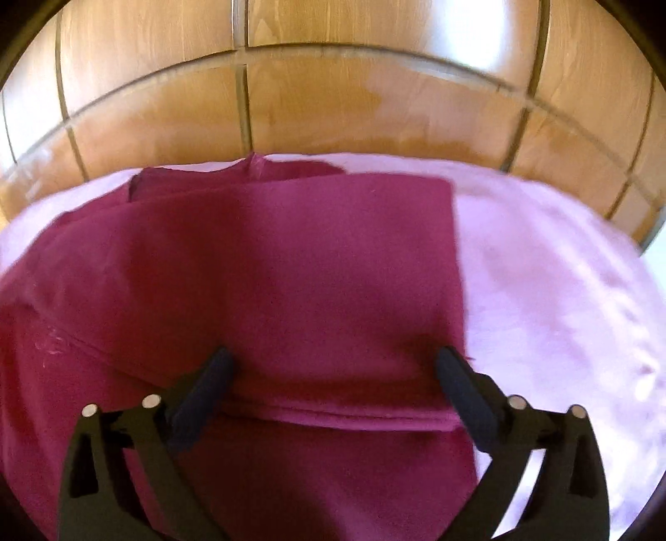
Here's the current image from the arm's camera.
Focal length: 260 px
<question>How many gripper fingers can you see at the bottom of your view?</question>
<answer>I can see two gripper fingers.</answer>
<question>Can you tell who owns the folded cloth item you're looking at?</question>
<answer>No, I can't tell who owns it from this photo.</answer>
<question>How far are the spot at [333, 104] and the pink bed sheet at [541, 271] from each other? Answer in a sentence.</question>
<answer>That's roughly 30 centimetres.</answer>
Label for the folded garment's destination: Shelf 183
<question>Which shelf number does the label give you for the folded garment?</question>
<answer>Shelf 183</answer>
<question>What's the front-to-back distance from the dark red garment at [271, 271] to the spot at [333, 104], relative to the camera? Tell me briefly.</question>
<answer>14 centimetres, approximately.</answer>
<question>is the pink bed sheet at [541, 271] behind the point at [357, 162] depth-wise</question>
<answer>no</answer>
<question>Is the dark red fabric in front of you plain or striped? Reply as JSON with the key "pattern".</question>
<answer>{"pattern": "plain"}</answer>
